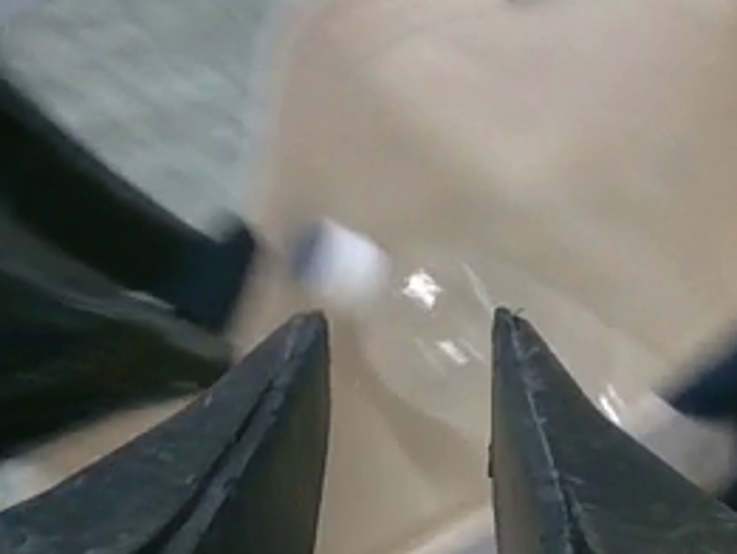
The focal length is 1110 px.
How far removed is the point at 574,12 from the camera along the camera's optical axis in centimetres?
36.0

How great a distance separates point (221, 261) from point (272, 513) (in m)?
0.199

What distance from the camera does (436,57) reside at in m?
0.372

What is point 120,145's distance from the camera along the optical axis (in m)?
0.597

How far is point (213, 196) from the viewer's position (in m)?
0.578

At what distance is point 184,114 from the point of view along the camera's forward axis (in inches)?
23.47

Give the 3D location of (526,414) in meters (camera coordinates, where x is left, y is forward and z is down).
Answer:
(-0.015, 0.105, 0.013)

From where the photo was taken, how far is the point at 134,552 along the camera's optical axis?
0.241 feet

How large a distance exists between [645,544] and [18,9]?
0.630 m

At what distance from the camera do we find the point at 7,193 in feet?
0.921

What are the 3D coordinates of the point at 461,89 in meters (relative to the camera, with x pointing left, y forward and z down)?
(-0.032, 0.380, -0.065)

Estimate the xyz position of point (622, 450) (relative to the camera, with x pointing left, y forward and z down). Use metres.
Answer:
(-0.022, 0.096, 0.015)

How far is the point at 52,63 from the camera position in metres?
0.623

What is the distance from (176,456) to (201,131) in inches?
20.00

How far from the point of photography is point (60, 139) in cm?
29.1
